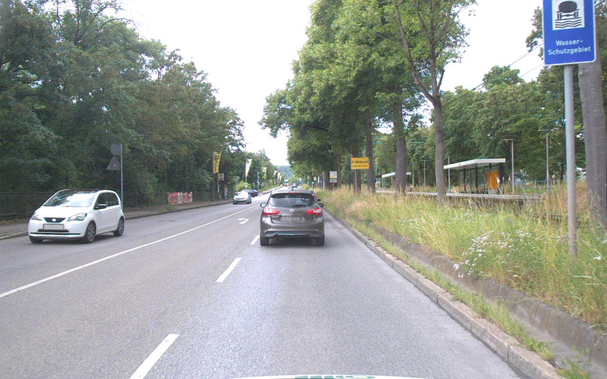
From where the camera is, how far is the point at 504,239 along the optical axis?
7611mm

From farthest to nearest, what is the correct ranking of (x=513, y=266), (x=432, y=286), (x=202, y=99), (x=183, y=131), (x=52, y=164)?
(x=202, y=99) > (x=183, y=131) > (x=52, y=164) > (x=432, y=286) > (x=513, y=266)

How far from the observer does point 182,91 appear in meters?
45.2

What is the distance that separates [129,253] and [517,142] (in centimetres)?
4227

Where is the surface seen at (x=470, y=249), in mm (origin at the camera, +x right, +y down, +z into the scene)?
(2420, 903, 7602)

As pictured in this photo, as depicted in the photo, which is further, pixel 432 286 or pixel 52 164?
pixel 52 164

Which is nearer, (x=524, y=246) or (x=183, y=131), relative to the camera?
(x=524, y=246)

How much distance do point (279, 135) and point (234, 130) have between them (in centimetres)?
3532

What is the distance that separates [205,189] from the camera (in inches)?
2450

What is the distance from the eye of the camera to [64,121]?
2724 centimetres

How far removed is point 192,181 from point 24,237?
40.9 m

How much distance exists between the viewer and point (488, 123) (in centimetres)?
4664

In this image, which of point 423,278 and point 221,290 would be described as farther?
point 423,278

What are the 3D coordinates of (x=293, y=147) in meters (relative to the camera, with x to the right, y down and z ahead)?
(-1.80, -4.40, 60.37)

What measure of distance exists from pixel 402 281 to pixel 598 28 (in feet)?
15.5

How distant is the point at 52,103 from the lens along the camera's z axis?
76.8 feet

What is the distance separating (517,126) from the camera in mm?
43984

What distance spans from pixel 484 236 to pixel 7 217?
69.2 feet

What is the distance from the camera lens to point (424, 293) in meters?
7.66

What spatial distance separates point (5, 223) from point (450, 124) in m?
46.1

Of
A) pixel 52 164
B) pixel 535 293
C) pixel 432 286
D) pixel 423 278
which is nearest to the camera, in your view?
pixel 535 293

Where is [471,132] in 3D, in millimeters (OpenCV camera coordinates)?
(17686, -5603, 55342)

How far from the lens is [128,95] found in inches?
1106
